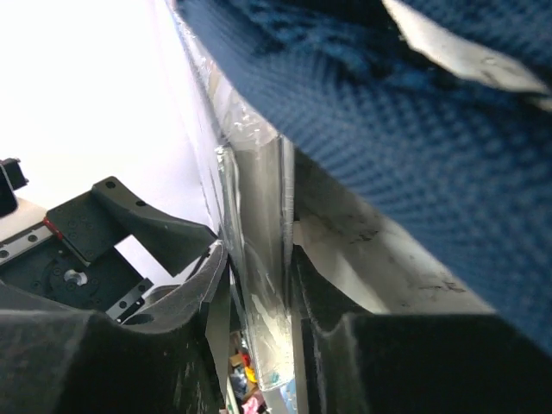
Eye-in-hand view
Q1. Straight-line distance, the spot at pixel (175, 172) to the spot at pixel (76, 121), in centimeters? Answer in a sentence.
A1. Taking depth into account, the spot at pixel (175, 172) and the spot at pixel (76, 121) are 17.8 centimeters apart.

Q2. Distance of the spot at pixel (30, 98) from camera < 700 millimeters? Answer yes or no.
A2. yes

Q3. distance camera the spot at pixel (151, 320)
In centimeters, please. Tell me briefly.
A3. The depth of the spot at pixel (151, 320) is 7.3 centimeters.

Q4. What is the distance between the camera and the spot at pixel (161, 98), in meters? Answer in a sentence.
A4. Looking through the camera, the spot at pixel (161, 98) is about 0.560 meters away.

